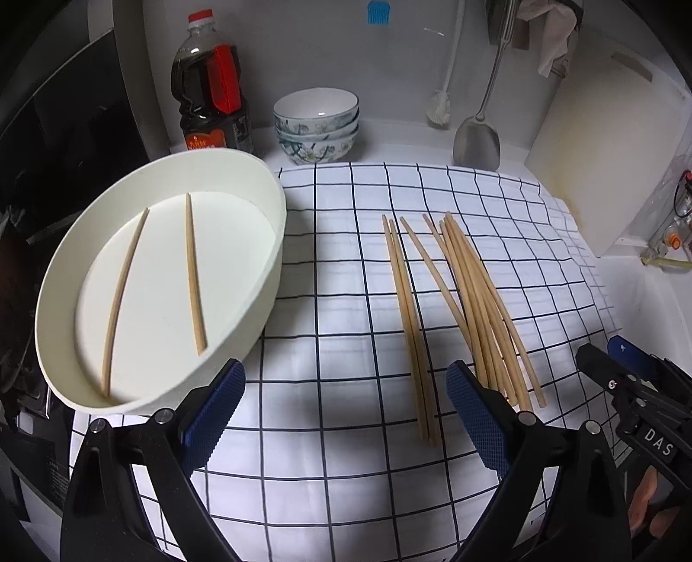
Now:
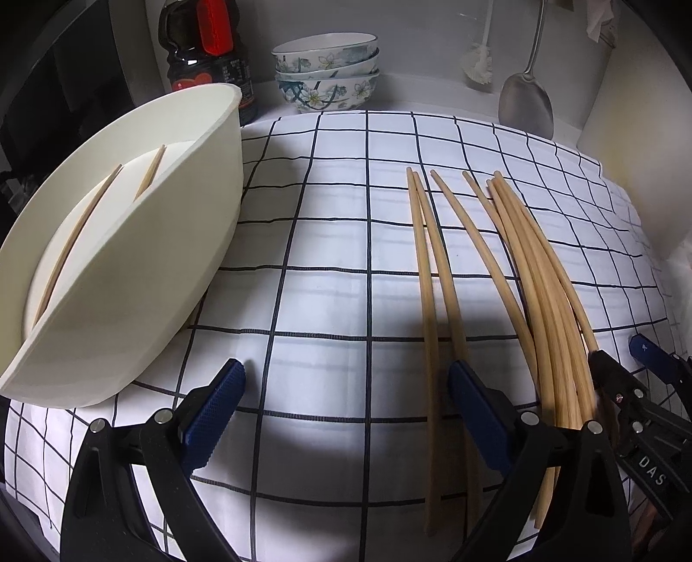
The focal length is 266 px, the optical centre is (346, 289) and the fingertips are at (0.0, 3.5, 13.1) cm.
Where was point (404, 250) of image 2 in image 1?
[386, 279]
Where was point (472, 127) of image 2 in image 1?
[431, 172]
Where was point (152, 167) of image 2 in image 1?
[188, 213]
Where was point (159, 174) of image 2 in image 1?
[198, 223]
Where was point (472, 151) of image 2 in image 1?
[430, 194]
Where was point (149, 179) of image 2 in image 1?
[191, 227]
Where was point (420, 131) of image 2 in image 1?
[391, 182]
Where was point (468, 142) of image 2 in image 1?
[427, 186]
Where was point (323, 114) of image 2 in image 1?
[317, 167]
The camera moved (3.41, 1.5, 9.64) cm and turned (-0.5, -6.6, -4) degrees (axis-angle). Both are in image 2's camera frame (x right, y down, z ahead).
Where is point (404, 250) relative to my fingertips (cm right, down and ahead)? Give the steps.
Match in image 1: (386, 279)
Lens distortion: small
Corrected for the turn = (386, 279) rotated by (0.5, 6.6, 4) degrees = (419, 280)
Parallax in y = 280 - 250 = 30 px
Pixels from centre = 280 - 289 = -9 px
Depth = (focal length · move down - pixels from centre · move ahead) / parallax = (266 · 1.5 - (-9) · 9.64) / 30 = (399 - (-86.76)) / 30 = 485.76 / 30 = 16.2 cm
Right of the camera = (x - centre x) · depth / focal length = (404 - 346) · 16.2 / 266 = 3.5 cm
Down from the camera = (y - centre y) · depth / focal length = (250 - 289) · 16.2 / 266 = -2.4 cm
Offset = (right, down, depth) - fingertips = (3.5, -2.4, 16.2) - (0.0, 3.5, 13.1) = (3.5, -5.9, 3.1) cm
Between the fingers? no
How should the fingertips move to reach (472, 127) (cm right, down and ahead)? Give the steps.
Match in image 1: (431, 172)
Lens distortion: too large to triangulate
Estimated depth ≈ 22.0 cm
Right of the camera ≈ 13.4 cm
Down from the camera ≈ -17.1 cm
Offset = (right, down, depth) - fingertips = (13.4, -17.1, 22.0) - (0.0, 3.5, 13.1) = (13.4, -20.6, 8.9) cm
Between the fingers? no
